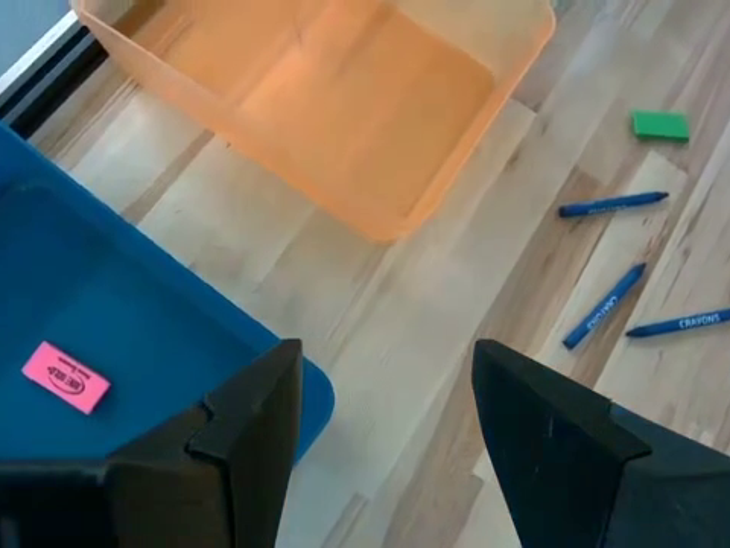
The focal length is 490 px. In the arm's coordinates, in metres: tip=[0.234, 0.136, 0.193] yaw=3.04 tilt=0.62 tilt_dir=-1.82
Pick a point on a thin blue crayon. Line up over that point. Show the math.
Thin blue crayon: pixel (710, 318)
Going straight down, the gripper lands at: (336, 394)
Gap right in the picture ≈ 0.264 m
Gap up in the picture ≈ 0.050 m
Picture right, in the arm's axes = (cos(yaw), sin(yaw)) = (cos(3.04), sin(3.04)) = (-0.995, 0.101)
Picture up, in the arm's axes = (-sin(yaw), cos(yaw)) = (-0.101, -0.995)
Move = gap right × picture right + gap up × picture up = 0.264 × (-0.995, 0.101) + 0.050 × (-0.101, -0.995) = (-0.268, -0.023) m
New position = tip + move = (0.234, 0.136) + (-0.268, -0.023) = (-0.034, 0.113) m
Distance to move = √((-0.268)² + (-0.023)²) = 0.269 m
Lined up before moving (within 0.02 m)? 0.269 ≥ 0.02, so no
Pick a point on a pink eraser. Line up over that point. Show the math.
Pink eraser: pixel (52, 367)
Going straight down, the gripper lands at: (336, 394)
Gap right in the picture ≈ -0.168 m
Gap up in the picture ≈ 0.015 m
Picture right, in the arm's axes = (cos(yaw), sin(yaw)) = (cos(3.04), sin(3.04)) = (-0.995, 0.101)
Picture up, in the arm's axes = (-sin(yaw), cos(yaw)) = (-0.101, -0.995)
Move = gap right × picture right + gap up × picture up = -0.168 × (-0.995, 0.101) + 0.015 × (-0.101, -0.995) = (0.166, -0.032) m
New position = tip + move = (0.234, 0.136) + (0.166, -0.032) = (0.400, 0.104) m
Distance to move = √(0.166² + (-0.032)²) = 0.169 m
Lined up before moving (within 0.02 m)? 0.169 ≥ 0.02, so no
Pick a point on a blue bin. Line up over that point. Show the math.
Blue bin: pixel (8, 267)
Going straight down, the gripper lands at: (336, 394)
Gap right in the picture ≈ -0.206 m
Gap up in the picture ≈ 0.077 m
Picture right, in the arm's axes = (cos(yaw), sin(yaw)) = (cos(3.04), sin(3.04)) = (-0.995, 0.101)
Picture up, in the arm's axes = (-sin(yaw), cos(yaw)) = (-0.101, -0.995)
Move = gap right × picture right + gap up × picture up = -0.206 × (-0.995, 0.101) + 0.077 × (-0.101, -0.995) = (0.197, -0.097) m
New position = tip + move = (0.234, 0.136) + (0.197, -0.097) = (0.431, 0.039) m
Distance to move = √(0.197² + (-0.097)²) = 0.220 m
Lined up before moving (within 0.02 m)? 0.220 ≥ 0.02, so no
